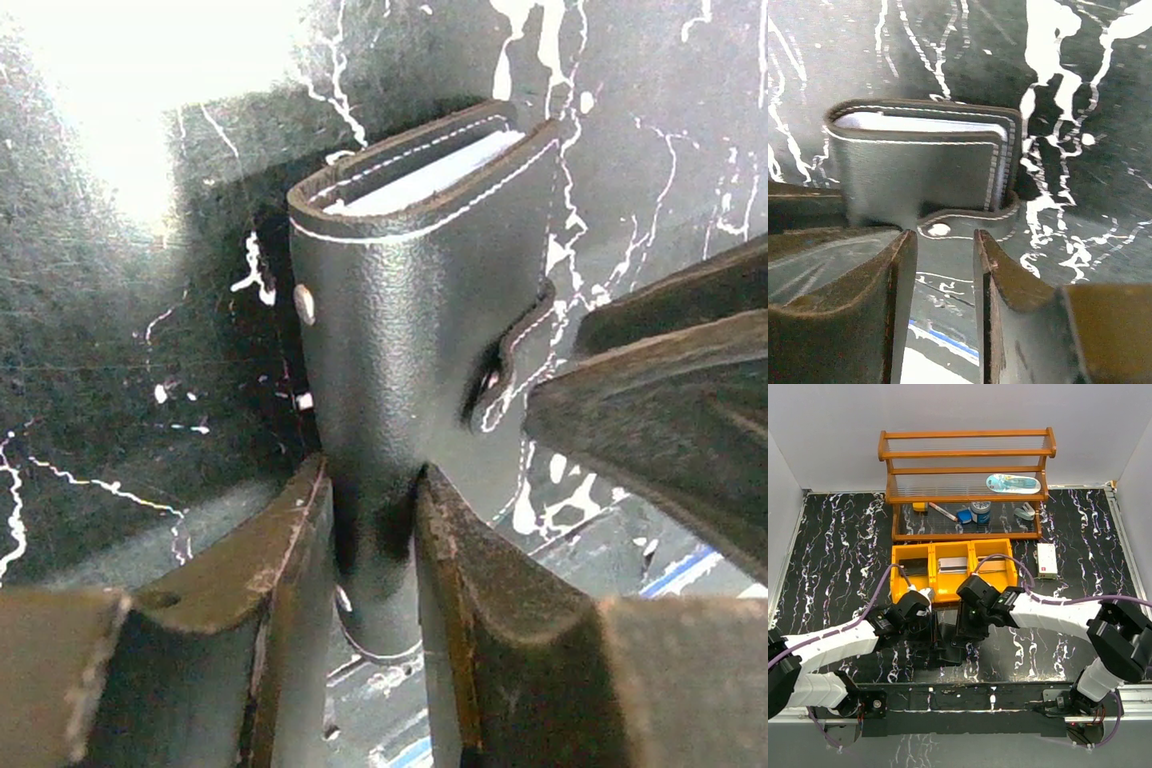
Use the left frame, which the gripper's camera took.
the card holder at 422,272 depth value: 10 centimetres.
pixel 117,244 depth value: 12 centimetres.
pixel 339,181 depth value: 11 centimetres.
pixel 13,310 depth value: 12 centimetres.
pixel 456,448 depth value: 15 centimetres.
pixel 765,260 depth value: 13 centimetres.
